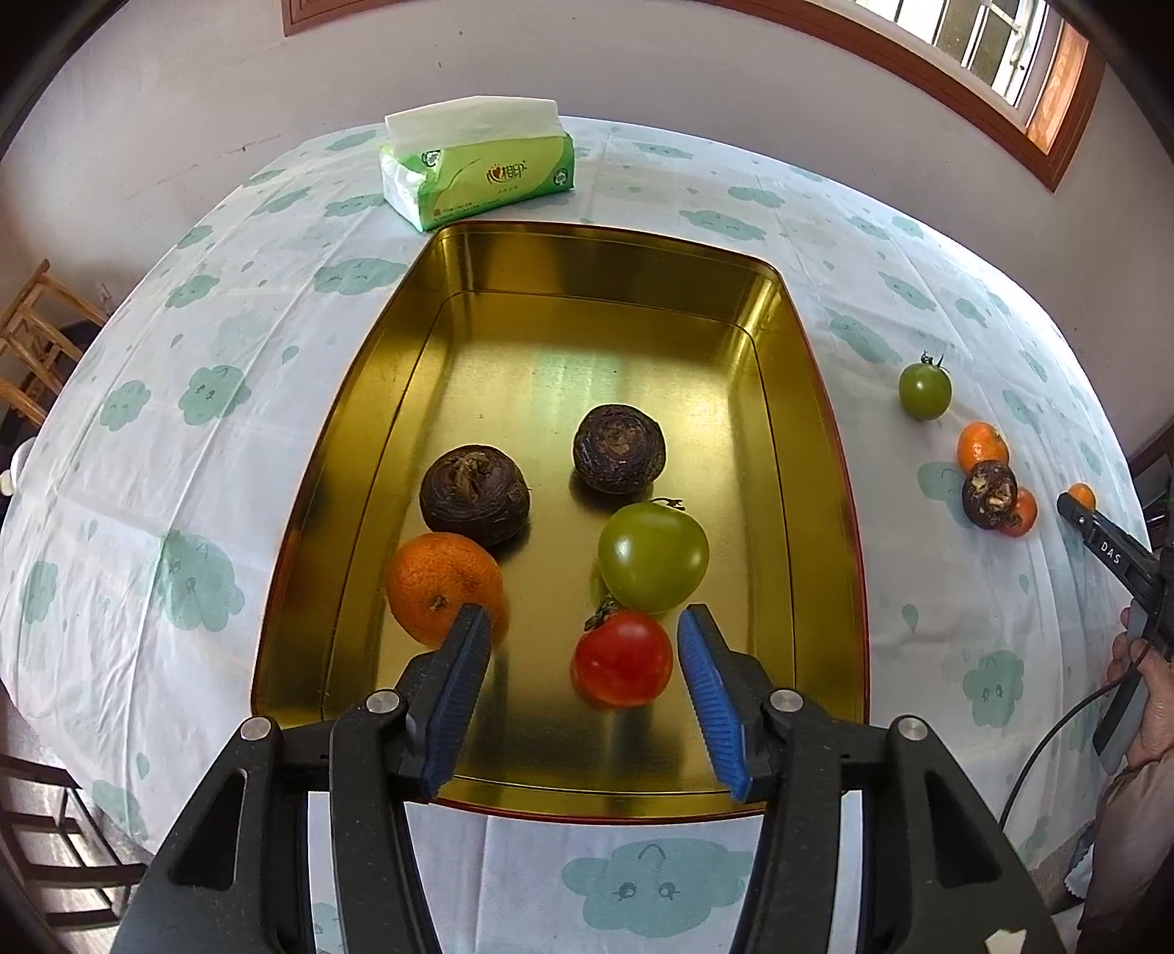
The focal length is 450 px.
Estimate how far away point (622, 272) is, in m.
0.22
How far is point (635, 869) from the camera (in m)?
0.12
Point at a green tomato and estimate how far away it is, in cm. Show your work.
Pixel: (654, 551)
Edge pixels: (599, 544), (705, 571)
Size in pixels = sqrt((705 - 599)^2 + (571 - 544)^2) = 109 px
Actual size ≈ 3.6 cm
Depth = focal length * actual size / size in pixels = 450 * 3.6 / 109 = 14.9 cm
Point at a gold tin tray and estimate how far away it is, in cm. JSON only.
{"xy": [511, 329], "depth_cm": 22.2}
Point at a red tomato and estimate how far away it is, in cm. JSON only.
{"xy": [621, 664], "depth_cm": 12.7}
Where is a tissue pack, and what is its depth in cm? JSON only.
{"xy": [454, 160], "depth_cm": 23.7}
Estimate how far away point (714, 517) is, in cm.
18.2
